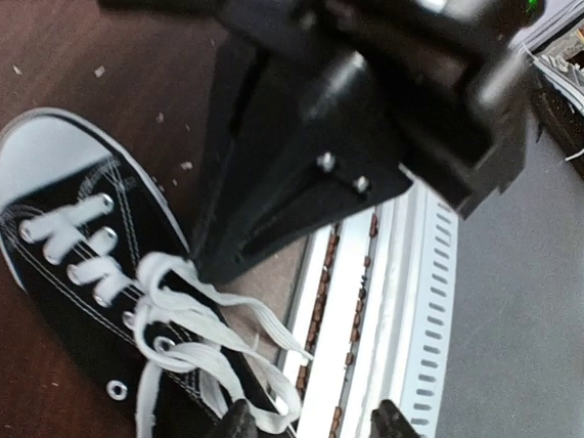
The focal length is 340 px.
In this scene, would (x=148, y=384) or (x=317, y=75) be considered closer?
(x=317, y=75)

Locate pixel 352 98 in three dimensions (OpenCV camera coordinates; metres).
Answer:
(0.012, -0.025, 0.068)

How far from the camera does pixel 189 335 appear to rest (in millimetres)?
125

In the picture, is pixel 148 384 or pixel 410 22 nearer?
pixel 410 22

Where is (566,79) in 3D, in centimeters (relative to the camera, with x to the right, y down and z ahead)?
(47.3, -25.4, 43.6)

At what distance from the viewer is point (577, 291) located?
34.2cm

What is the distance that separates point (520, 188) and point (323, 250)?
285 millimetres

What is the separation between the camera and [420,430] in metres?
0.200

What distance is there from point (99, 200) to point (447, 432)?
0.903 ft

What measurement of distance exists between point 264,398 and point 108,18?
0.975ft

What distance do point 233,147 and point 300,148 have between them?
0.021 metres

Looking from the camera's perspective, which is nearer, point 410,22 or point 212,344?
point 410,22

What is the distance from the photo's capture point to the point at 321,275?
22.1 centimetres

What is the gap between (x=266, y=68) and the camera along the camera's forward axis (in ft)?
0.248

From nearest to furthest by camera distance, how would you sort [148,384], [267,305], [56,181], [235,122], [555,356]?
1. [235,122]
2. [148,384]
3. [56,181]
4. [267,305]
5. [555,356]

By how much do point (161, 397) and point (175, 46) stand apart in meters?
0.243

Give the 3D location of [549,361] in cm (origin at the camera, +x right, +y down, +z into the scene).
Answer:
(27.7, 15.1, 27.6)

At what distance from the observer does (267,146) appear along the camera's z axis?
80 millimetres

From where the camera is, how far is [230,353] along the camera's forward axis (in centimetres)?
14.2

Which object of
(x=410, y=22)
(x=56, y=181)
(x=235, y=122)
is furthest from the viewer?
(x=56, y=181)

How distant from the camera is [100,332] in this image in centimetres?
13.1

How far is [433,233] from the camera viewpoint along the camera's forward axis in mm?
265

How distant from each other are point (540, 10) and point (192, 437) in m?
0.212
